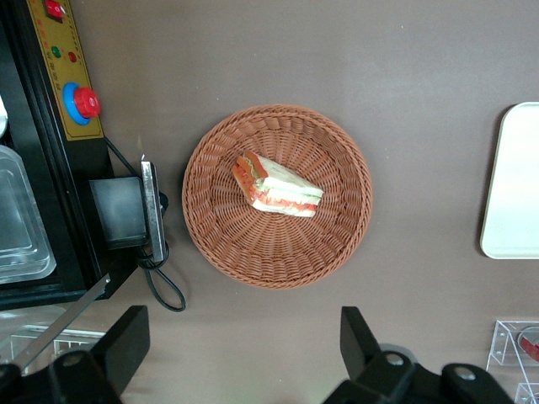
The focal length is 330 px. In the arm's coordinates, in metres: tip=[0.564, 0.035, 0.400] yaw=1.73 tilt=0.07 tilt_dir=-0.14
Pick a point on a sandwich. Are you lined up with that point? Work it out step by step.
Sandwich: at (277, 188)
Going straight down, the gripper lands at: (265, 199)
Error right in the picture ≈ 0.016 m
Error up in the picture ≈ 0.014 m
Picture right, in the arm's axes = (cos(yaw), sin(yaw)) = (cos(1.73), sin(1.73)) = (-0.159, 0.987)
Picture up, in the arm's axes = (-sin(yaw), cos(yaw)) = (-0.987, -0.159)
Move = error right * picture right + error up * picture up = 0.016 * (-0.159, 0.987) + 0.014 * (-0.987, -0.159) = (-0.016, 0.014) m
New position = tip + move = (0.564, 0.035) + (-0.016, 0.014) = (0.548, 0.049) m
Length of the move = sqrt((-0.016)^2 + 0.014^2) = 0.021 m
Lined up (within 0.02 m)? 0.021 >= 0.02, so no
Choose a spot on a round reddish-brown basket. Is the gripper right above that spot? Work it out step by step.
Round reddish-brown basket: at (277, 253)
Going straight down, the gripper lands at: (265, 199)
Error right in the picture ≈ 0.016 m
Error up in the picture ≈ -0.123 m
Picture right, in the arm's axes = (cos(yaw), sin(yaw)) = (cos(1.73), sin(1.73)) = (-0.159, 0.987)
Picture up, in the arm's axes = (-sin(yaw), cos(yaw)) = (-0.987, -0.159)
Move = error right * picture right + error up * picture up = 0.016 * (-0.159, 0.987) + (-0.123) * (-0.987, -0.159) = (0.119, 0.035) m
New position = tip + move = (0.564, 0.035) + (0.119, 0.035) = (0.683, 0.070) m
Length of the move = sqrt(0.119^2 + 0.035^2) = 0.124 m
Lined up (within 0.02 m)? 0.124 >= 0.02, so no
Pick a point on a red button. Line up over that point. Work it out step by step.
Red button: at (88, 103)
Going straight down, the gripper lands at: (265, 199)
Error right in the picture ≈ -0.251 m
Error up in the picture ≈ 0.128 m
Picture right, in the arm's axes = (cos(yaw), sin(yaw)) = (cos(1.73), sin(1.73)) = (-0.159, 0.987)
Picture up, in the arm's axes = (-sin(yaw), cos(yaw)) = (-0.987, -0.159)
Move = error right * picture right + error up * picture up = -0.251 * (-0.159, 0.987) + 0.128 * (-0.987, -0.159) = (-0.086, -0.268) m
New position = tip + move = (0.564, 0.035) + (-0.086, -0.268) = (0.478, -0.233) m
Length of the move = sqrt((-0.086)^2 + (-0.268)^2) = 0.281 m
Already lined up (within 0.02 m)? 0.281 >= 0.02, so no
